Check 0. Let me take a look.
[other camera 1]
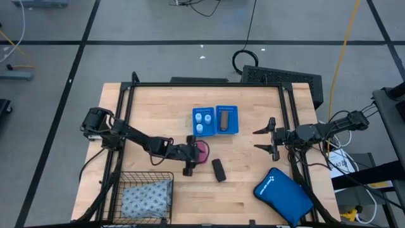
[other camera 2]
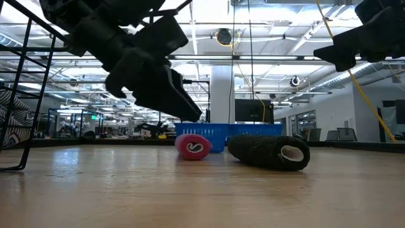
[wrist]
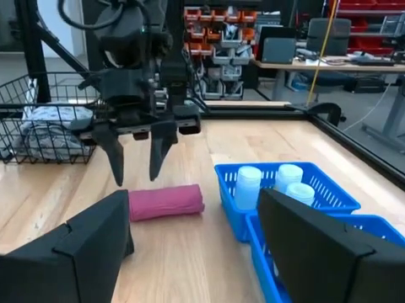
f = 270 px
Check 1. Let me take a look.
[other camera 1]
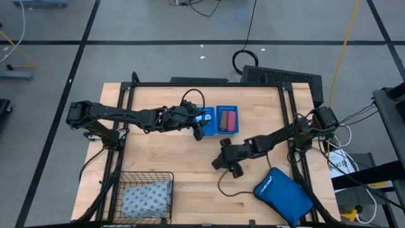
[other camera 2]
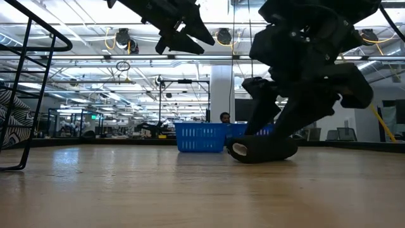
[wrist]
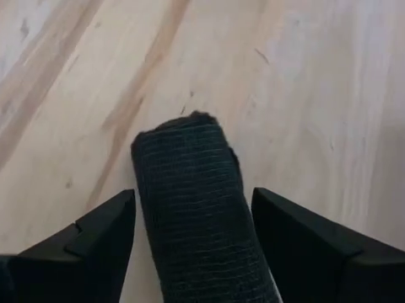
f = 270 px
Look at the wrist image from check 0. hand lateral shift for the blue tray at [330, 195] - 8.4 inches right.
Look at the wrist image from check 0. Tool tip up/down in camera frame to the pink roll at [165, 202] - Down.
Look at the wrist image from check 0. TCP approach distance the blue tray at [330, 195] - 9.1 inches.
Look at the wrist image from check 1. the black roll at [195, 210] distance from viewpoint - 4.0 inches.
